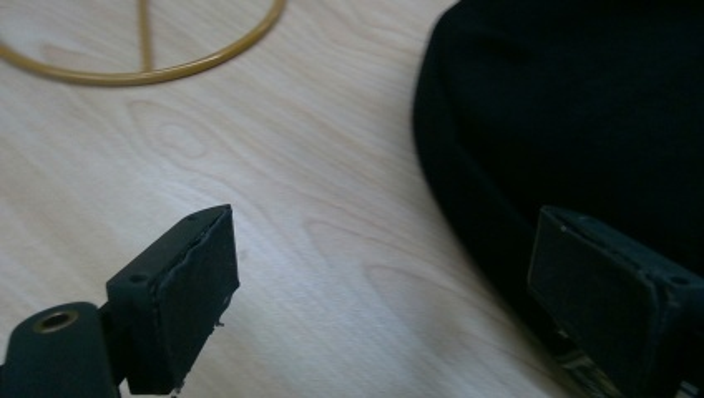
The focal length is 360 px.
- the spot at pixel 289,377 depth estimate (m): 0.117
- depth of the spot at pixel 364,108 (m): 0.175
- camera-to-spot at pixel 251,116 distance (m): 0.165
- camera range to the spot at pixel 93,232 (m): 0.132
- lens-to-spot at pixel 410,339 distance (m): 0.127
